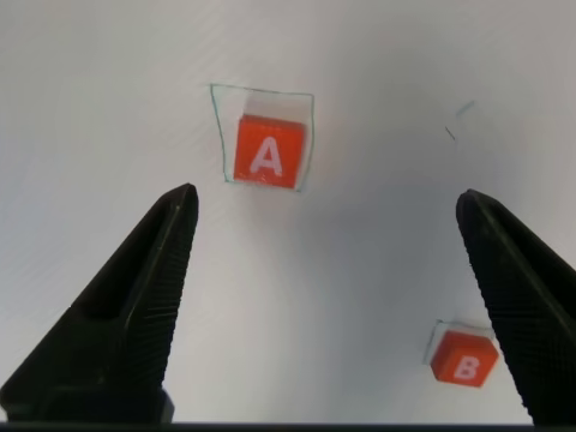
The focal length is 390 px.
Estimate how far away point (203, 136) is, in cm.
19.2
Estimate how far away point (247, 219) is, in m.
0.211
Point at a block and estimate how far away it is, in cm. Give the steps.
Position in the image: (465, 358)
Opposite edges: (436, 353), (494, 365)
Size in pixels = √((494 − 436)² + (365 − 353)²) = 59 px
True size ≈ 3.4 cm
Distance from the camera = focal length × true size ÷ size in pixels = 390 × 3.4 ÷ 59 = 22.5 cm
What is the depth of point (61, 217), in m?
0.211
